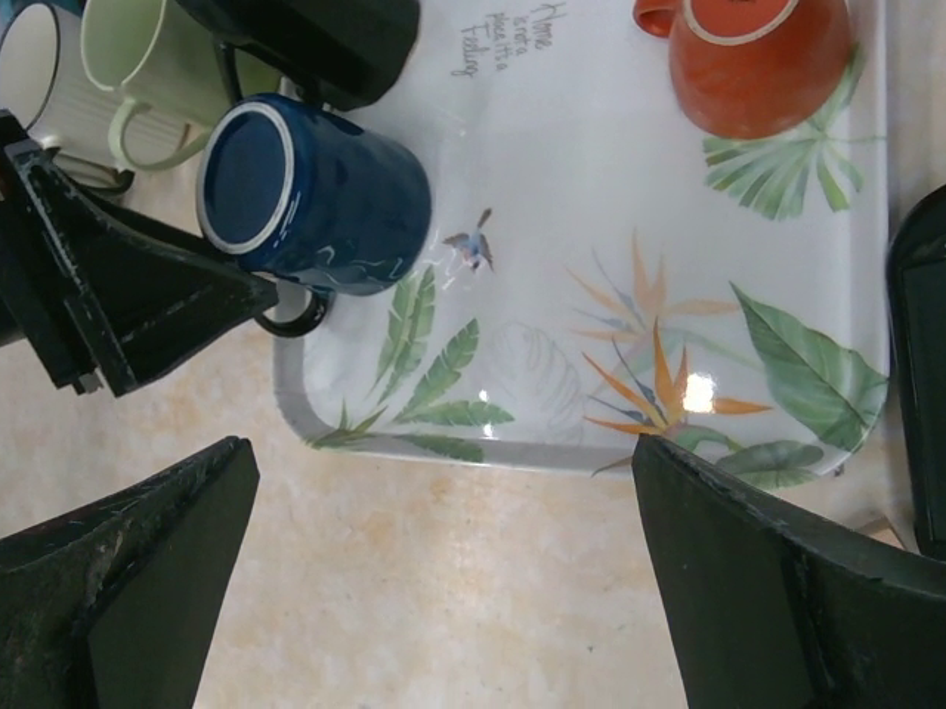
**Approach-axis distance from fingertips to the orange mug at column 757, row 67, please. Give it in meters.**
0.138 m.

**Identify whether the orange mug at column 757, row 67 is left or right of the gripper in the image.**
Right.

